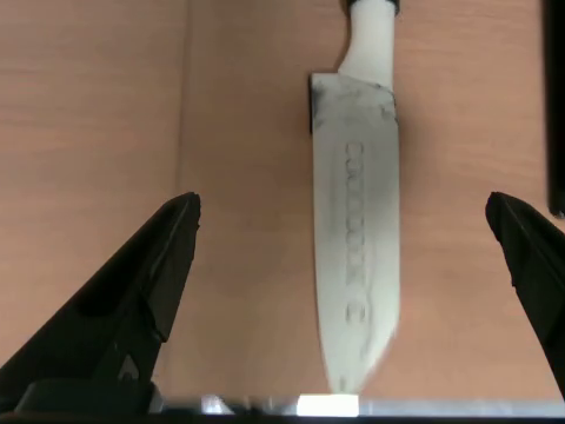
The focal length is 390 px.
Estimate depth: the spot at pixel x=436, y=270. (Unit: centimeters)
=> approx. 21.3cm
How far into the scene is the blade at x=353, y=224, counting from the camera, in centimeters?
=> approx. 20.7cm
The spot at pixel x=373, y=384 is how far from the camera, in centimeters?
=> approx. 20.7cm
